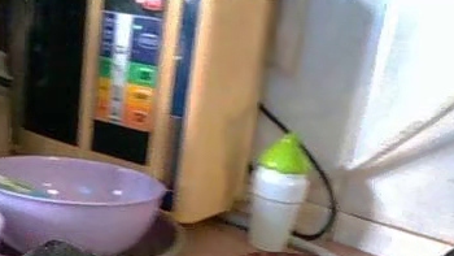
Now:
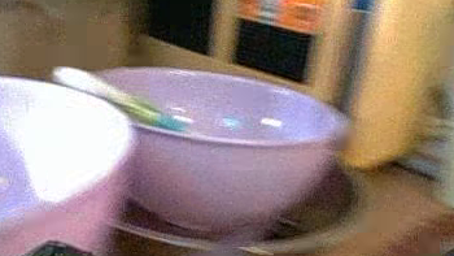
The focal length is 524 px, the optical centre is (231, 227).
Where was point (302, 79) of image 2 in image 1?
[143, 162]
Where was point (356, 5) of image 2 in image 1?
[174, 113]
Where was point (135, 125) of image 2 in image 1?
[14, 195]
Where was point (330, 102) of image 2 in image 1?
[161, 176]
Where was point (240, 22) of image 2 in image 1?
[96, 122]
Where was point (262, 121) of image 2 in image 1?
[109, 190]
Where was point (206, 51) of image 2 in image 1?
[72, 142]
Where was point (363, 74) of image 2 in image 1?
[183, 158]
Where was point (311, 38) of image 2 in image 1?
[146, 134]
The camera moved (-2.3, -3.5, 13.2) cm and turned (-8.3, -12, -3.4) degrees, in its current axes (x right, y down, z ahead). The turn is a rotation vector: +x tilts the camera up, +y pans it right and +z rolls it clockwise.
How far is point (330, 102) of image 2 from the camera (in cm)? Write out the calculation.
Same point in image 1: (161, 176)
Lens distortion: small
Corrected for the turn = (161, 176) rotated by (8.3, 12, 3.4) degrees = (277, 97)
Shift in x = 277 − 330 = -53 px
Pixels from centre = 277 − 231 = 46 px
Depth = (focal length × move right − pixels from centre × move ahead) ÷ shift = (524 × (-2.3) − 46 × 13.2) ÷ (-53) = (-1205.2 − 607.2) ÷ (-53) = -1812.4 ÷ (-53) = 34.2 cm
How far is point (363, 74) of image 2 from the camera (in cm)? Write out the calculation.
Same point in image 1: (183, 158)
Lens distortion: small
Corrected for the turn = (183, 158) rotated by (8.3, 12, 3.4) degrees = (300, 79)
Shift in x = 300 − 363 = -63 px
Pixels from centre = 300 − 231 = 69 px
Depth = (focal length × move right − pixels from centre × move ahead) ÷ shift = (524 × (-2.3) − 69 × 13.2) ÷ (-63) = (-1205.2 − 910.8) ÷ (-63) = -2116 ÷ (-63) = 33.6 cm
